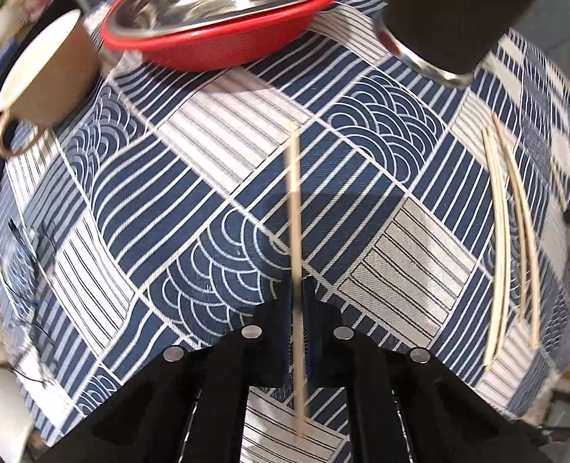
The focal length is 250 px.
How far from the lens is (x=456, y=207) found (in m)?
0.144

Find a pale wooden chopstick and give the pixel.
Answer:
(295, 210)

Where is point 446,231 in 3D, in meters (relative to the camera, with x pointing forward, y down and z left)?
(0.141, 0.000, -0.107)

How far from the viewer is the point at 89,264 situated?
12.6 cm

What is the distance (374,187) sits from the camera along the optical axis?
14.2 cm

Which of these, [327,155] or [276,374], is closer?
[276,374]

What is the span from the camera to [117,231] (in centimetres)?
13.0

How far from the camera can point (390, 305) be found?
0.132 metres

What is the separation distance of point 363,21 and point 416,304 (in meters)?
0.251

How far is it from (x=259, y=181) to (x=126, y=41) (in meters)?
0.125

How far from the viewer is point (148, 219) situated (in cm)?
13.2

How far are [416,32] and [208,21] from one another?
0.177m

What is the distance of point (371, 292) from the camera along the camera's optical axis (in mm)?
133

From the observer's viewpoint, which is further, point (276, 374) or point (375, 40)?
point (375, 40)

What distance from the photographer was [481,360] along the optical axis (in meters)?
0.127

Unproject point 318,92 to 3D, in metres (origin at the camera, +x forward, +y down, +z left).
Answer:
(0.151, -0.095, -0.022)

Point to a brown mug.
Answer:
(48, 69)

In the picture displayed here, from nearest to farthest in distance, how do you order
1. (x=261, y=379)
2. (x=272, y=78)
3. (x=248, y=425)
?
1. (x=261, y=379)
2. (x=248, y=425)
3. (x=272, y=78)

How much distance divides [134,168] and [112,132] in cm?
4.2
